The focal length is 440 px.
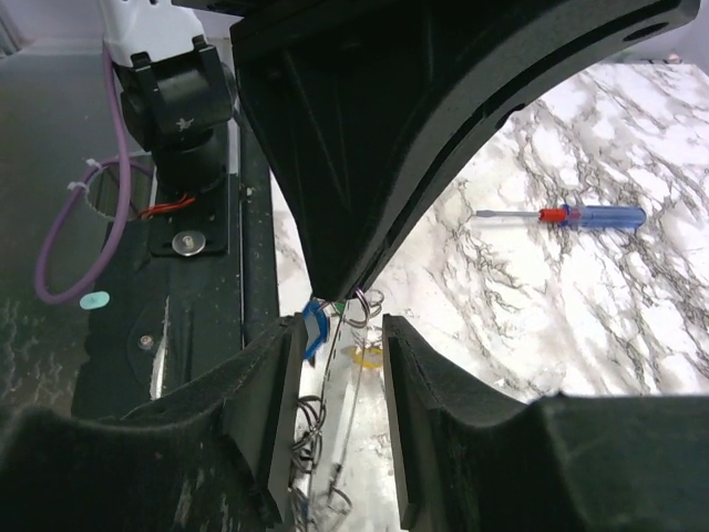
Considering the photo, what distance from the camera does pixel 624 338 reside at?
393 mm

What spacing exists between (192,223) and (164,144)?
80 millimetres

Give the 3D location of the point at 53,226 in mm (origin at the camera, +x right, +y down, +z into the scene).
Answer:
(-284, -40, 401)

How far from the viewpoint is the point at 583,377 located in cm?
36.8

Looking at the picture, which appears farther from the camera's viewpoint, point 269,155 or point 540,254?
point 540,254

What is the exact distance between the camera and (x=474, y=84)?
8.6 cm

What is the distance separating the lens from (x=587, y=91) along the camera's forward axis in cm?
63.3

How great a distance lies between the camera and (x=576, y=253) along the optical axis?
0.45 m

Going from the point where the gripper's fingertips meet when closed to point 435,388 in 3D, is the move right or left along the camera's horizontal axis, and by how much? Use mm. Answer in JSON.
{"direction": "right", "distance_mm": 21}

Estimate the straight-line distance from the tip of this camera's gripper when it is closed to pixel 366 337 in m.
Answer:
0.23

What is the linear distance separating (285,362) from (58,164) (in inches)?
18.32

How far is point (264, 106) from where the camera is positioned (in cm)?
12.5

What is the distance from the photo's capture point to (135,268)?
0.39 m

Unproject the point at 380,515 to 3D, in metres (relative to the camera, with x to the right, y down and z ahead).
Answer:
(0.015, 0.169, 0.295)

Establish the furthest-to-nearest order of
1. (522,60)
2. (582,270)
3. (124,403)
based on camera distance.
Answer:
(582,270)
(124,403)
(522,60)

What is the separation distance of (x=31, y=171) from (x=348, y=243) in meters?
0.47

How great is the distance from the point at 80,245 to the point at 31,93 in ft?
0.85

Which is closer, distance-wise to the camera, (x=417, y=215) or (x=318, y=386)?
(x=417, y=215)

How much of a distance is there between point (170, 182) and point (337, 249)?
35.1cm

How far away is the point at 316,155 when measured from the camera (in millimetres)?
126

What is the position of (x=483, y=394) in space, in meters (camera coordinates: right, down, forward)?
(0.023, 0.023, 0.079)

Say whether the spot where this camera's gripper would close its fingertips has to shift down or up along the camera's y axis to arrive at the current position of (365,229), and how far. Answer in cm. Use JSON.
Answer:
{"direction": "up", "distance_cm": 3.1}

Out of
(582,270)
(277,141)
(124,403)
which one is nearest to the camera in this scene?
(277,141)

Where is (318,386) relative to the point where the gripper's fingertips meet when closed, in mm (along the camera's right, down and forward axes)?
(-25, 73, 196)

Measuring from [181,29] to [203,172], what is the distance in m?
0.13

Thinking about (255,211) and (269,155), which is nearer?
(269,155)

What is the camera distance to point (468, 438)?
0.139 ft
